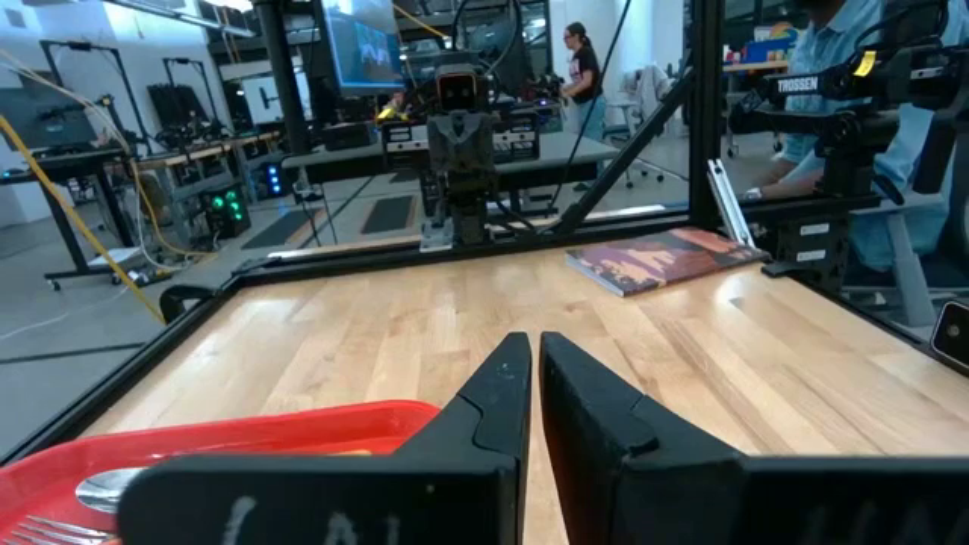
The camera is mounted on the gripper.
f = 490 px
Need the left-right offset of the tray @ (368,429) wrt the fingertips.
Left: 10.5 centimetres

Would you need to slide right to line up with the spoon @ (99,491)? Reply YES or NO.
NO

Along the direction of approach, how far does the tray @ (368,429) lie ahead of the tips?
Roughly 22.5 centimetres

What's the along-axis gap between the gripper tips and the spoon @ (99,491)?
Roughly 16.4 centimetres

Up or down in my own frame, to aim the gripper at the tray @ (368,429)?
Down

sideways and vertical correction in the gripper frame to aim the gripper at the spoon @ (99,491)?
Left: 27.7 centimetres, down: 19.5 centimetres

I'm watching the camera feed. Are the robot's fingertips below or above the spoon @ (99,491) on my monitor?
Above

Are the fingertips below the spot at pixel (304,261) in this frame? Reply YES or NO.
YES

